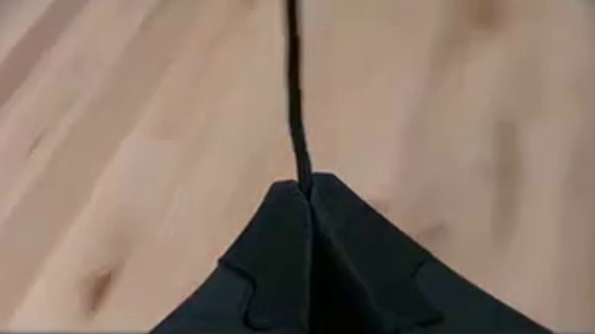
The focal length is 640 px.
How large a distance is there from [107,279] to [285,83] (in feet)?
0.588

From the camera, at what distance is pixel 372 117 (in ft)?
1.424

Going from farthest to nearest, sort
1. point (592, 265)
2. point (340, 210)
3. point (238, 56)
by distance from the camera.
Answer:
point (238, 56), point (592, 265), point (340, 210)

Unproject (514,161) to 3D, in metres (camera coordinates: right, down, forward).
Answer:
(0.135, -0.005, 0.413)

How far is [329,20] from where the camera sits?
48.6 centimetres

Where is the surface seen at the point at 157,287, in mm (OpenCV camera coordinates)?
(-81, 69, 369)

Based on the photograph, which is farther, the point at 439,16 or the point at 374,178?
the point at 439,16

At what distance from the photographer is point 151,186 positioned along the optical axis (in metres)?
0.407

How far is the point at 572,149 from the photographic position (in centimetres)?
41.7

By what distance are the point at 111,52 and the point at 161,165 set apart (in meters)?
0.114

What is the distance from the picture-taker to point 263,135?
42.7cm

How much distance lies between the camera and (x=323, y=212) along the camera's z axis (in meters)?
0.092

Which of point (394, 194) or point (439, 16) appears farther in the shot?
point (439, 16)

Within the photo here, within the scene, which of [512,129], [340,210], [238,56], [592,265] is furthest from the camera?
[238,56]

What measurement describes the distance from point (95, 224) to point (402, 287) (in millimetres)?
350

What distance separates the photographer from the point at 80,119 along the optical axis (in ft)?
1.434

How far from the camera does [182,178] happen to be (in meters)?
0.410

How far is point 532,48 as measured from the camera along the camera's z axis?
465 millimetres

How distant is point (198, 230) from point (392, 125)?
5.70 inches

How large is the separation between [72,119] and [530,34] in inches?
13.19

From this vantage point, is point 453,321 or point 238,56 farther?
point 238,56

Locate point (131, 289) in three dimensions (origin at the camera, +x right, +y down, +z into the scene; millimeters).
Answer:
(-96, 70, 369)

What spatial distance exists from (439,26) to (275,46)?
123 millimetres
